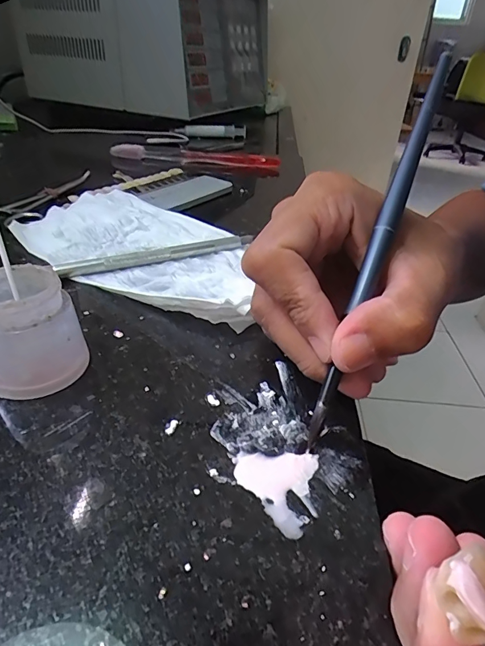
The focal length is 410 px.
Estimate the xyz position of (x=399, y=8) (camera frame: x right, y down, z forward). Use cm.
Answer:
(38.8, -77.4, 101.2)

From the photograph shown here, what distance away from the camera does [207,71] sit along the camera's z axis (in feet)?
2.26

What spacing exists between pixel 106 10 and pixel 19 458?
0.70 m

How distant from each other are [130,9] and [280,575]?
2.674 feet

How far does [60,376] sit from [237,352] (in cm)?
7.4

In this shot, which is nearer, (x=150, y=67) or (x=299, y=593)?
(x=299, y=593)

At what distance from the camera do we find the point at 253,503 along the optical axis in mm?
126

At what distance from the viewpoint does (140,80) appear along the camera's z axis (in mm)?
733

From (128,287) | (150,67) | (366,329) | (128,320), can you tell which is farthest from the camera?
(150,67)

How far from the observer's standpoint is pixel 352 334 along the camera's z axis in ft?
0.45

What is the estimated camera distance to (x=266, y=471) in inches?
5.35

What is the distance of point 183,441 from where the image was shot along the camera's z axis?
0.14m

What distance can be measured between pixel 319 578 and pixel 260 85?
0.92 meters

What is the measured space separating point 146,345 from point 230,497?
0.08 m

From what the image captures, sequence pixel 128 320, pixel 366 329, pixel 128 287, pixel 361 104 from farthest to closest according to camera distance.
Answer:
pixel 361 104
pixel 128 287
pixel 128 320
pixel 366 329

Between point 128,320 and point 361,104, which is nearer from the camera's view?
point 128,320

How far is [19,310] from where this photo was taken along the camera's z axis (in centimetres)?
14.1

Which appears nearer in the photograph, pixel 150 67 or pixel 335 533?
pixel 335 533

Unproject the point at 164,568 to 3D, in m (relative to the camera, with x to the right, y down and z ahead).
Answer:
(-0.021, 0.065, 0.109)

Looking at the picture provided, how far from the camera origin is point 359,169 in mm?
1178

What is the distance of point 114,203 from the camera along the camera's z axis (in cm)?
30.4

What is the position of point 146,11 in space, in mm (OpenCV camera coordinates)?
(-167, -543, 714)

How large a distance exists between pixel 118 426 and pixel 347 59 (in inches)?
45.74
